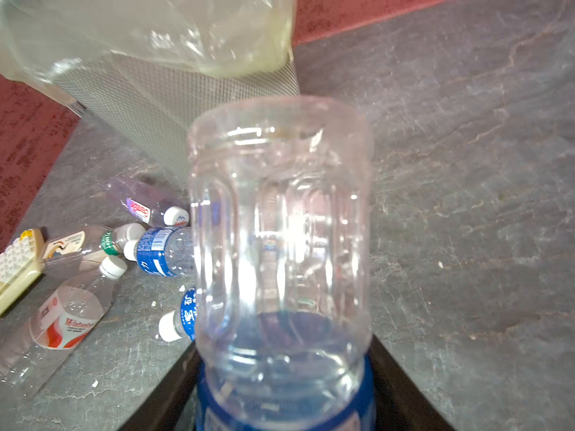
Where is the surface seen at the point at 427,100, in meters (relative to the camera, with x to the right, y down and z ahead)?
(0.199, -0.154, 0.349)

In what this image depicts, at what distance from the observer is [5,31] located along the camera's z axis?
0.130 m

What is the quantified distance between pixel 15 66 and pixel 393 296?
376 millimetres

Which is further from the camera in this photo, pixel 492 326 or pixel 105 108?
pixel 492 326

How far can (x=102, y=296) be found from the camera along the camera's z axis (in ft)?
1.145

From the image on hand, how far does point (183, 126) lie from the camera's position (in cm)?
22.6

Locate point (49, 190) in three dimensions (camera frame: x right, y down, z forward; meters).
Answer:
(-0.574, -0.056, 0.566)

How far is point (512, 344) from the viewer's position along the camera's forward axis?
0.221m

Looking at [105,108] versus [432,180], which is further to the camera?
[432,180]

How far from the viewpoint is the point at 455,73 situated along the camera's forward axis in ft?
1.159

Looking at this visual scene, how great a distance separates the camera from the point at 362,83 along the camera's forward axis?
40.0 centimetres

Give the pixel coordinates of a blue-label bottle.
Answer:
[280,239]

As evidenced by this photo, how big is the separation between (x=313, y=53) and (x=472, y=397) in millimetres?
525

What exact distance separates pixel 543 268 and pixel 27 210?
91.8cm

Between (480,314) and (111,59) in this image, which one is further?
(480,314)

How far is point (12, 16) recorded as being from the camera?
0.402 feet

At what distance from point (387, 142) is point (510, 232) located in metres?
0.167

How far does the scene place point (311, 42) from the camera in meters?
0.489
